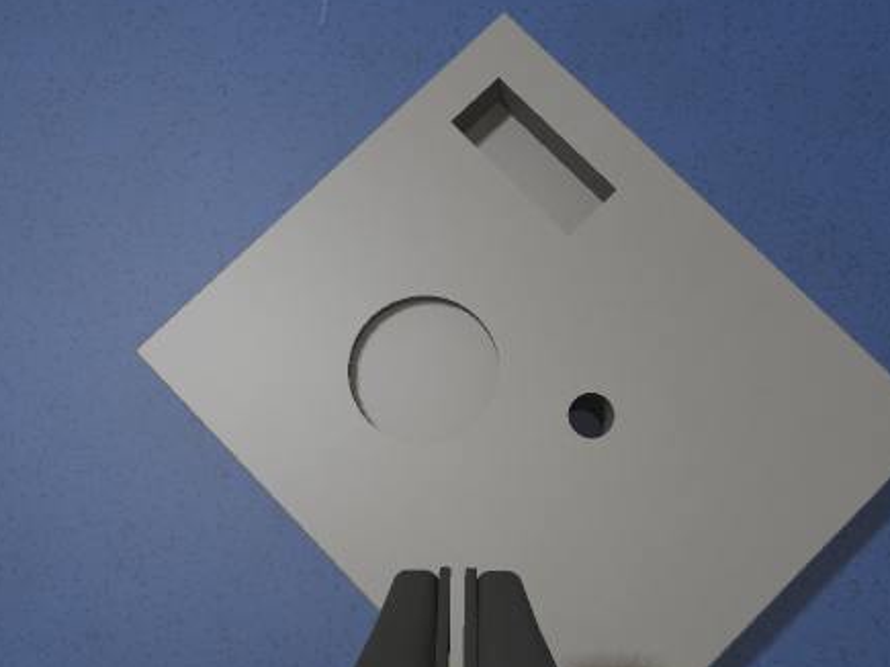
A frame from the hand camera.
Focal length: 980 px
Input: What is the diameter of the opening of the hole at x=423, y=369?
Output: 3.7 cm.
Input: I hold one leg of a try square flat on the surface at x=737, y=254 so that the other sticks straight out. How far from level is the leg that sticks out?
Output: 90 deg.
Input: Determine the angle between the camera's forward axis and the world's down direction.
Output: 13 deg.
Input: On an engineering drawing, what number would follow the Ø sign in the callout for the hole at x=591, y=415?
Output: 1.1 cm.
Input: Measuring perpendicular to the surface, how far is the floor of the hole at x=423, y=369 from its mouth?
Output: 0.5 cm.
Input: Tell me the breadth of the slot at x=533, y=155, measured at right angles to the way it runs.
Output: 1.7 cm.
